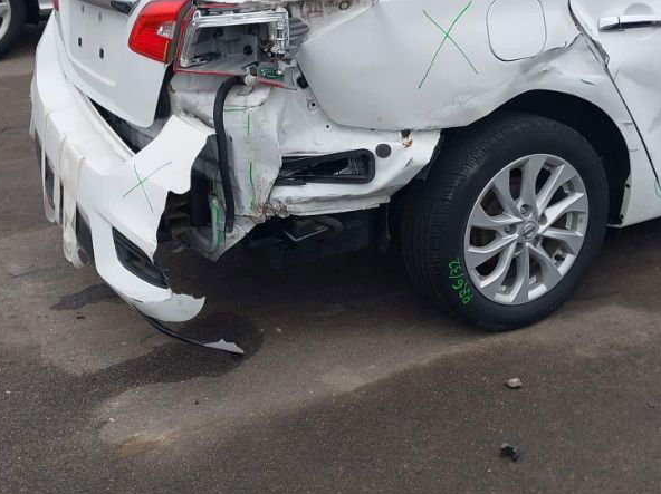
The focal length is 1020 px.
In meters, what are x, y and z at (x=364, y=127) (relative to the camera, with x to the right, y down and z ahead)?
(0.10, -0.35, 2.98)

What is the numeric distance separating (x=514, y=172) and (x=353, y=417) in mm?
967

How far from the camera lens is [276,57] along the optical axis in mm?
2849

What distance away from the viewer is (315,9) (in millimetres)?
2844

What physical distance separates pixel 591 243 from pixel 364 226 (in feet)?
2.85

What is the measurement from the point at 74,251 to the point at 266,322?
721 millimetres

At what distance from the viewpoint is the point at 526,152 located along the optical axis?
3.23 m

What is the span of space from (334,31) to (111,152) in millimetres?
814

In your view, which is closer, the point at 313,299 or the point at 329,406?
the point at 329,406

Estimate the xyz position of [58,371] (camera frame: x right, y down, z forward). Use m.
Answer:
(-0.88, 0.40, 3.33)

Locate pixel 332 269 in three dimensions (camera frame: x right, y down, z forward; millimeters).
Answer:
(7, 88, 4054)

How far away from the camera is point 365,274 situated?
3985 mm

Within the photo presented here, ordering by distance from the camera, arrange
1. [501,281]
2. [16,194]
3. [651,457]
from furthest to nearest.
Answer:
[16,194], [501,281], [651,457]

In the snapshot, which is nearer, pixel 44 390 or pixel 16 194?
pixel 44 390

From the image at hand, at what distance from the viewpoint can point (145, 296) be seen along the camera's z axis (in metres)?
2.97

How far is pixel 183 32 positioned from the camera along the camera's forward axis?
111 inches

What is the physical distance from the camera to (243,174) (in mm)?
2886

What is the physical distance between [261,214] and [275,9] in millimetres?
584

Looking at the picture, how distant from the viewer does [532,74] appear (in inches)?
123

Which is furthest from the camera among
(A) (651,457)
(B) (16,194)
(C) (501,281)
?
(B) (16,194)

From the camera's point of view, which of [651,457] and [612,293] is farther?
[612,293]

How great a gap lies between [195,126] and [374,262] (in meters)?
1.38

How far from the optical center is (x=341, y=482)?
277cm
